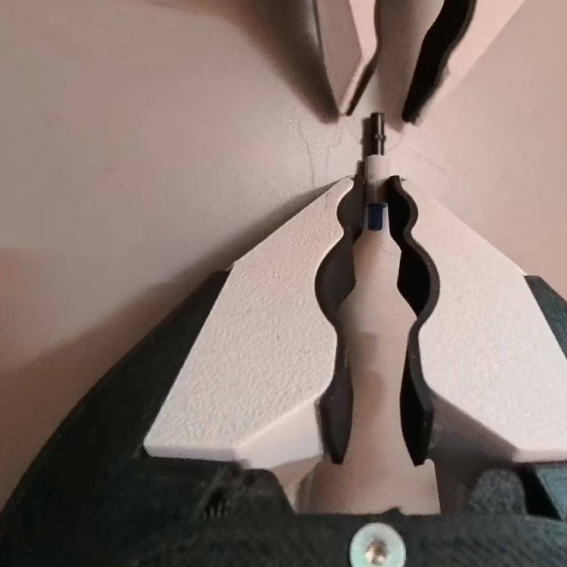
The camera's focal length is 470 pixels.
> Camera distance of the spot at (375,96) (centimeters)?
Looks like 14.8 centimeters.
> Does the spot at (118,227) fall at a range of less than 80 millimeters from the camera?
no
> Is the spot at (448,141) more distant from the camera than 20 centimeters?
no
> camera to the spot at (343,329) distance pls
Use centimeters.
Roughly 15.5 centimeters.
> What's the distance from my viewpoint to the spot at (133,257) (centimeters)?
Estimated at 14.4 centimeters.
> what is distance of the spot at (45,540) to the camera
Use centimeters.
Approximately 6.5 centimeters.
